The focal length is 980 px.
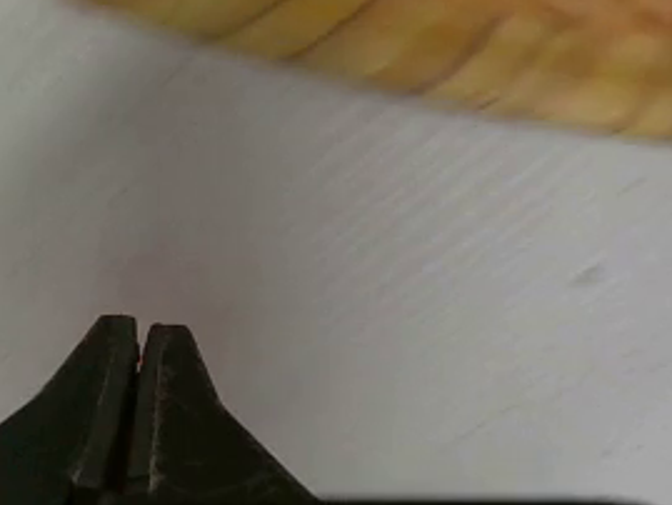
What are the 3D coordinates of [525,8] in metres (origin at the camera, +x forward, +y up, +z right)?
(0.144, 0.035, 0.027)

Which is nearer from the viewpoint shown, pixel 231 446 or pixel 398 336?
pixel 231 446

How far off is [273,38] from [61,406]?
0.05m

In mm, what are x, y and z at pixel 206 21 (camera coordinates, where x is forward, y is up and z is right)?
(120, 29, -16)

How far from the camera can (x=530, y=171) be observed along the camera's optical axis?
18.5cm

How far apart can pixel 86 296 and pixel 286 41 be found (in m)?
0.07

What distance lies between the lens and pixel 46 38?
155mm

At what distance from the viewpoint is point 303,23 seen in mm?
127

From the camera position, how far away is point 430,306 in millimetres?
194

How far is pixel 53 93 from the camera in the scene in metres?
0.16

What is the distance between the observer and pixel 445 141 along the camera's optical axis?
0.588 feet

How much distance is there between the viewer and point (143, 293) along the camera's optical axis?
179mm

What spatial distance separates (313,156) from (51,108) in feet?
0.15

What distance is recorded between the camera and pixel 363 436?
0.669 ft

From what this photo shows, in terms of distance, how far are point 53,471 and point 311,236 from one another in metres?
0.10

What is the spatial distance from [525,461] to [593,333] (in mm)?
32

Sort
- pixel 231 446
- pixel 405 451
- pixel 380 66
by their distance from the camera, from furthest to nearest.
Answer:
pixel 405 451, pixel 380 66, pixel 231 446

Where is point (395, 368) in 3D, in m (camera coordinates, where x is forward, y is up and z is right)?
(0.198, -0.023, 0.011)

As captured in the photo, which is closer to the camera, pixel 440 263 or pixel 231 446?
pixel 231 446

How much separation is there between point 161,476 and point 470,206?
11.2 cm

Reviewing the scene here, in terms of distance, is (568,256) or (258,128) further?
(568,256)

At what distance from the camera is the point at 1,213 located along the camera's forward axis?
0.17 meters

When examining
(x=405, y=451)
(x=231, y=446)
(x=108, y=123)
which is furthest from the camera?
(x=405, y=451)
